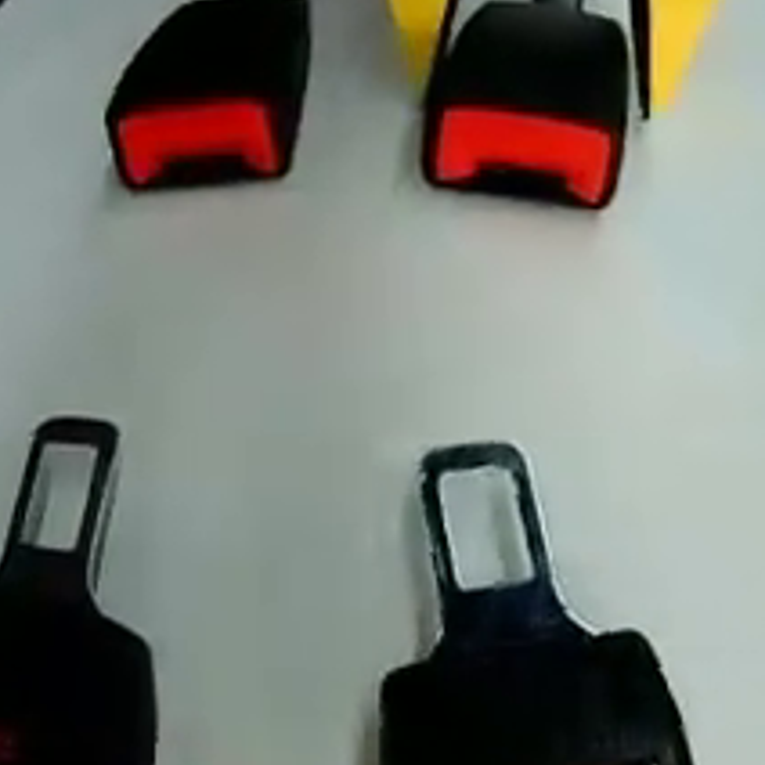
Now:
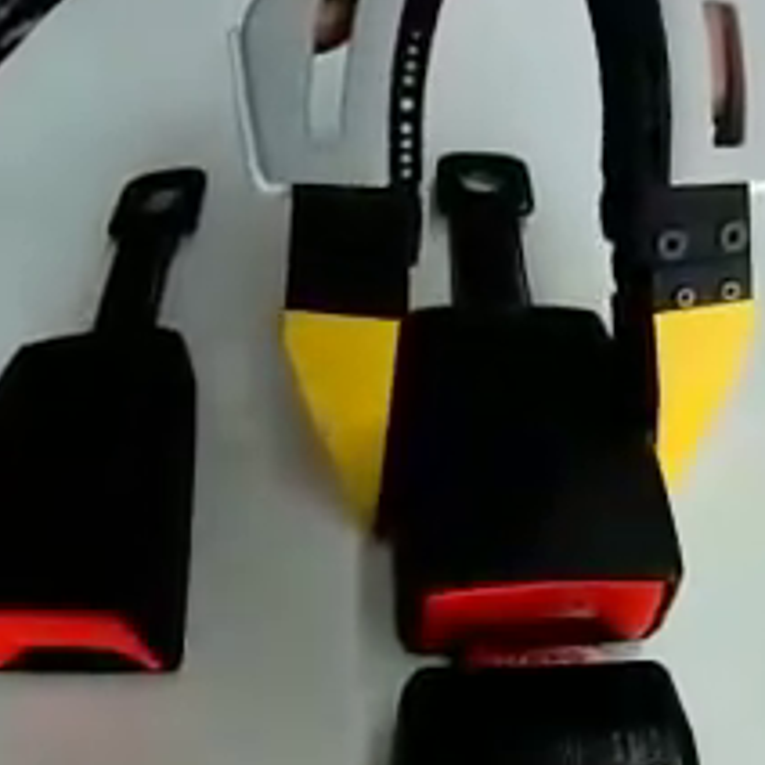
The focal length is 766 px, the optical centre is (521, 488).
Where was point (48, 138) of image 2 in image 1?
out of view
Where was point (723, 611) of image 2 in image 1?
[691, 188]
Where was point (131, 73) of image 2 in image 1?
out of view
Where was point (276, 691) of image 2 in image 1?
[360, 191]
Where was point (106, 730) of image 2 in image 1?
[225, 215]
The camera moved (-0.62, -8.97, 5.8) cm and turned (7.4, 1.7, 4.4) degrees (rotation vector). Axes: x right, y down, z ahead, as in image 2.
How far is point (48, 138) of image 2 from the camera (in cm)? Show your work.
In image 1: out of view, so can't triangulate
Depth ≈ 22.4 cm
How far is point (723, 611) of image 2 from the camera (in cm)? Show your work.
In image 1: (691, 188)
Lens distortion: too large to triangulate
Depth ≈ 16.0 cm
